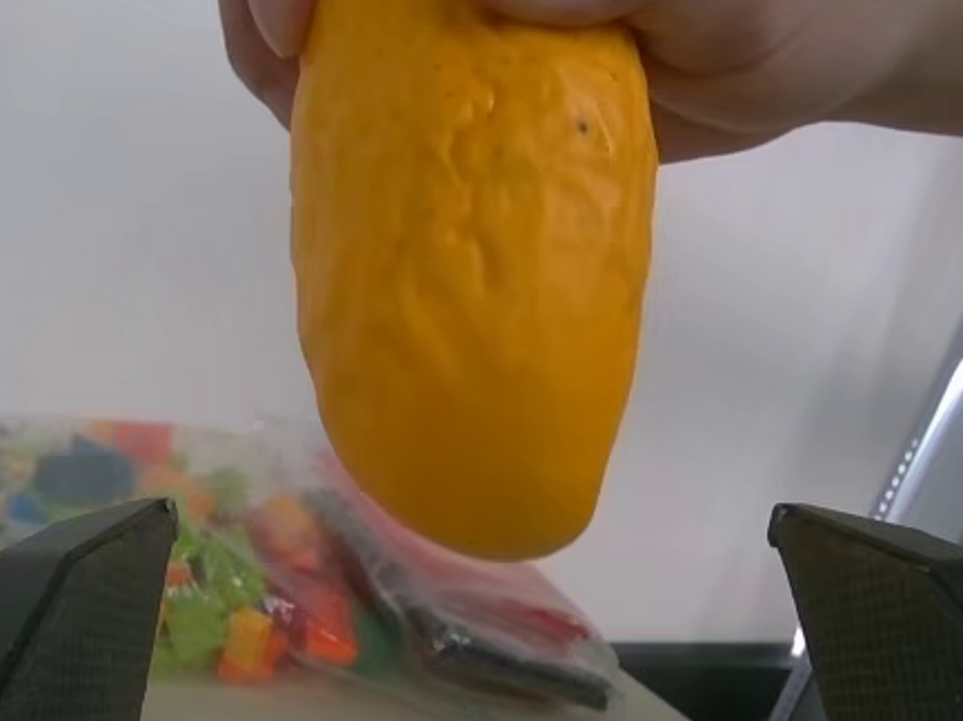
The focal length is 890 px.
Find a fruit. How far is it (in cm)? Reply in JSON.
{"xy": [477, 154], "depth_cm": 9.0}
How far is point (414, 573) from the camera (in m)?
0.604
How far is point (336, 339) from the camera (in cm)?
10.1
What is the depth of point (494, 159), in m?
0.090
